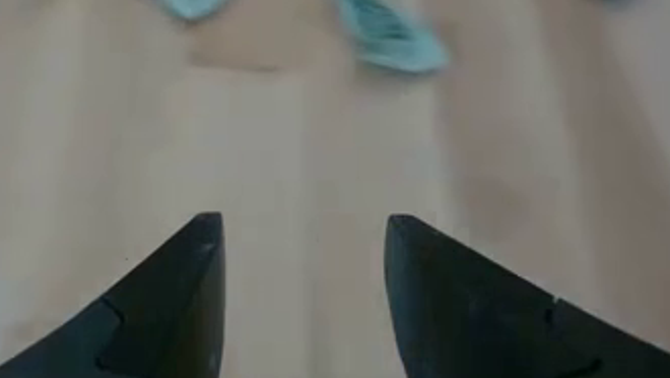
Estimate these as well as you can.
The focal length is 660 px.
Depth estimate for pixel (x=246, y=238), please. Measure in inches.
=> roughly 8.1 in
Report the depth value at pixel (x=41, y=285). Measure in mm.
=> roughly 191 mm
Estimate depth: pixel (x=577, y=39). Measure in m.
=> roughly 0.258 m
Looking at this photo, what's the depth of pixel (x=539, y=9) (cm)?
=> roughly 26.2 cm
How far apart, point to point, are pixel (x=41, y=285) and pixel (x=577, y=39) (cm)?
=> roughly 21.0 cm
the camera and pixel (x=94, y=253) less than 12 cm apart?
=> no
